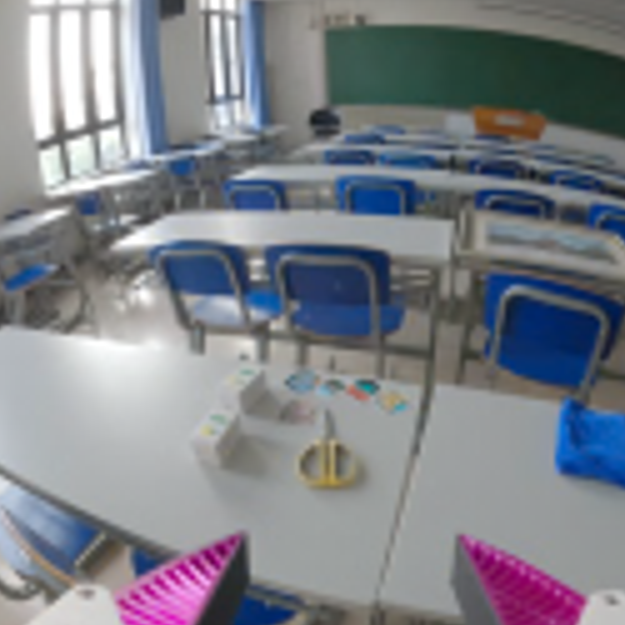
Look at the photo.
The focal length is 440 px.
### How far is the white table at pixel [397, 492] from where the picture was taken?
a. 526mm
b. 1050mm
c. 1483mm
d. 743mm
a

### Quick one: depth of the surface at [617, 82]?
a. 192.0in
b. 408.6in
a

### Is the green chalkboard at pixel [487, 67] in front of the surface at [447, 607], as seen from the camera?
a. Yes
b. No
b

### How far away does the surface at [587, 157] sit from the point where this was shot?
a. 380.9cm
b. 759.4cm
a

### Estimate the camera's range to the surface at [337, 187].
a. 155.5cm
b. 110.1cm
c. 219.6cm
c

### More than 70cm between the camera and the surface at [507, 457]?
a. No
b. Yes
a

